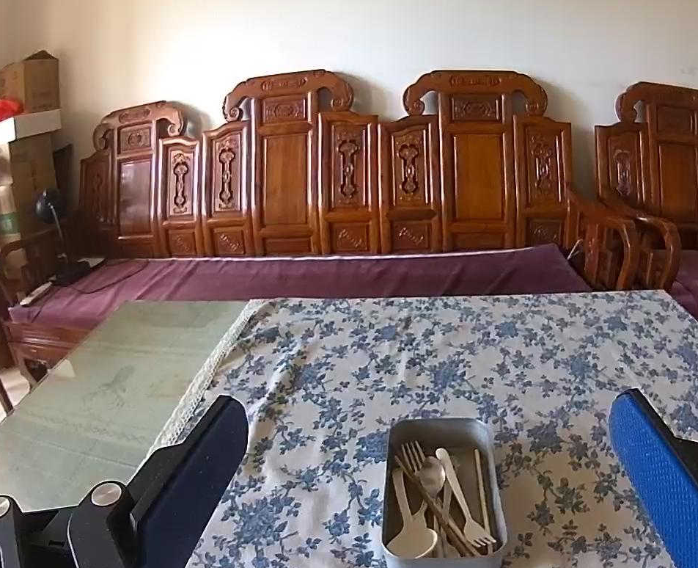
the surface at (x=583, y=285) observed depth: 117.9 cm.
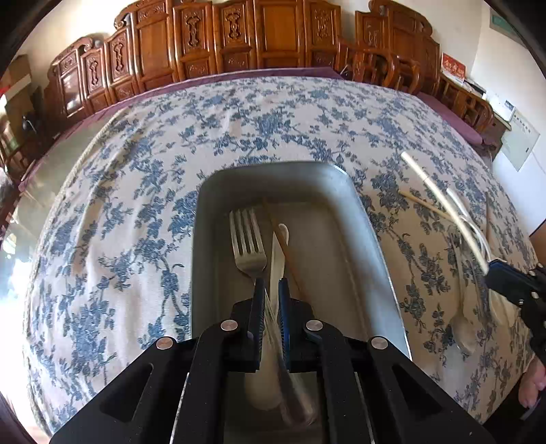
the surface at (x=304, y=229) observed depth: 19.4 cm.
